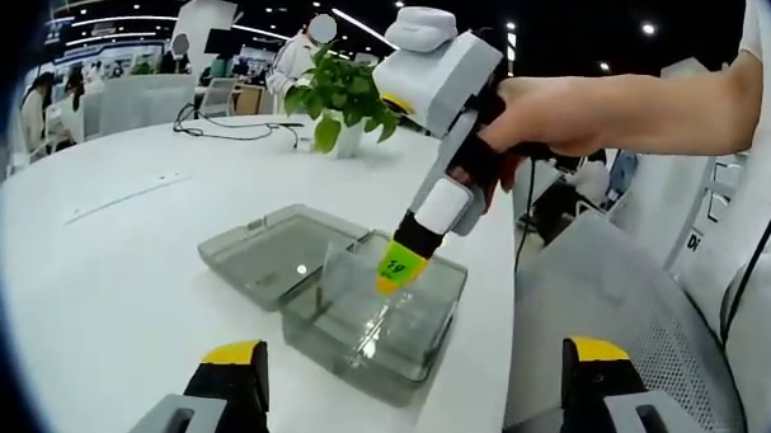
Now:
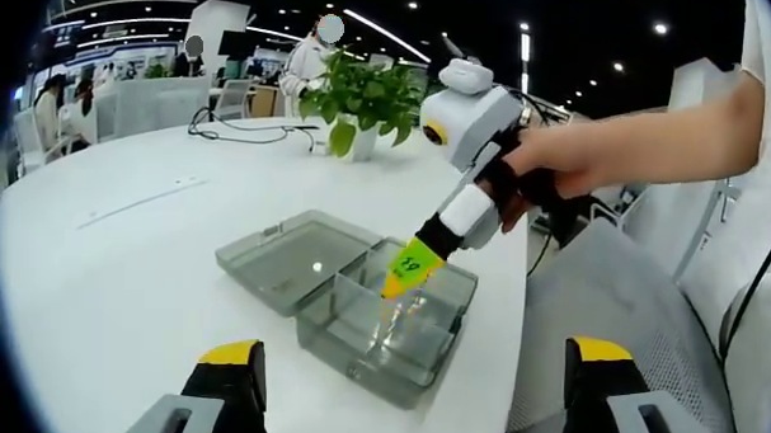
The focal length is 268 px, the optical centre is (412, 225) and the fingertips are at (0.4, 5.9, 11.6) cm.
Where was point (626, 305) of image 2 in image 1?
[614, 300]
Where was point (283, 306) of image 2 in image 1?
[267, 300]
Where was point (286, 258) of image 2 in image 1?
[270, 252]
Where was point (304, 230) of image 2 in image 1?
[288, 224]
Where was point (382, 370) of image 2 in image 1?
[373, 366]
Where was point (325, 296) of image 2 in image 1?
[311, 290]
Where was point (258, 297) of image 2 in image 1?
[241, 292]
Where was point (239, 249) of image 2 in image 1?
[222, 243]
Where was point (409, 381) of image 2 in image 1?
[401, 377]
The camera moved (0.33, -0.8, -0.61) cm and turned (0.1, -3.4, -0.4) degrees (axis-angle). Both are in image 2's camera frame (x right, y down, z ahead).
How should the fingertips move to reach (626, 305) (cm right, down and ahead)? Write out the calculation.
Same point in image 1: (614, 300)
Lens distortion: too large to triangulate
Depth by eye ≈ 20.2 cm
Right of the camera ≈ 22.3 cm
Down from the camera ≈ 8.4 cm
From the fingertips = (right, down, depth) - fingertips = (22.3, 8.4, 20.2) - (0.4, 5.9, 11.6) = (21.9, 2.5, 8.6) cm
Between the fingers? no
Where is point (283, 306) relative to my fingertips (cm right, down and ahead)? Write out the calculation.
Same point in image 1: (267, 300)
Lens distortion: too large to triangulate
Depth by eye ≈ 18.3 cm
Right of the camera ≈ -9.9 cm
Down from the camera ≈ 6.3 cm
From the fingertips = (right, down, depth) - fingertips = (-9.9, 6.3, 18.3) - (0.4, 5.9, 11.6) = (-10.3, 0.4, 6.7) cm
Between the fingers? no
